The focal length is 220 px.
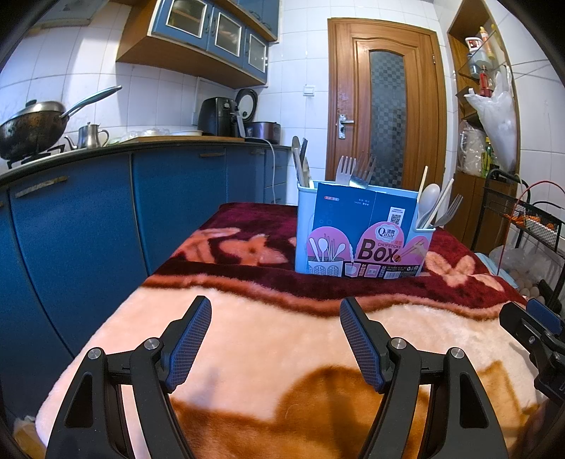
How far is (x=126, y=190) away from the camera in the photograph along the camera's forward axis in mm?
496

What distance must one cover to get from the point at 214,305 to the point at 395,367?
0.18 metres

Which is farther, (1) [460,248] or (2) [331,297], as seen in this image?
(1) [460,248]

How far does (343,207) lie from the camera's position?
0.23 metres

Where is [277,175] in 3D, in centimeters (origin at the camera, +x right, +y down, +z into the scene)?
(-0.3, -45.0, 144.2)

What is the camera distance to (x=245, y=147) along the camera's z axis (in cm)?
101.3

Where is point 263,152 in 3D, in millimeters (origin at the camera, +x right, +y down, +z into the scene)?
(-85, -516, 1192)

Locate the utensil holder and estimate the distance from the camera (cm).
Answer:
(364,233), 23.2 cm

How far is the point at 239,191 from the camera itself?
1058 millimetres

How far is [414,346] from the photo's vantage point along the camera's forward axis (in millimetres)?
150

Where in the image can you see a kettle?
(90,136)

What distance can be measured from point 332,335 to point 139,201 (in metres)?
0.62

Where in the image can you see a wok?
(34,129)

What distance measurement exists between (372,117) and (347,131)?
21.6cm

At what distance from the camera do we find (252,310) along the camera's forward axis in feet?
0.66

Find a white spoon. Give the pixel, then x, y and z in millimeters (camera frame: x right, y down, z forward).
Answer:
(429, 198), at (217, -62, 253)

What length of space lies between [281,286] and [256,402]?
138 millimetres

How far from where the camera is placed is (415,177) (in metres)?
1.25

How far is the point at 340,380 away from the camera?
0.13 m

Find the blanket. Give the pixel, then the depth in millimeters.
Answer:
(283, 353), 156 millimeters

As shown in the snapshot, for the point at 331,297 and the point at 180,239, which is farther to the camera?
the point at 180,239

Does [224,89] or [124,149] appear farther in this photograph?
[224,89]
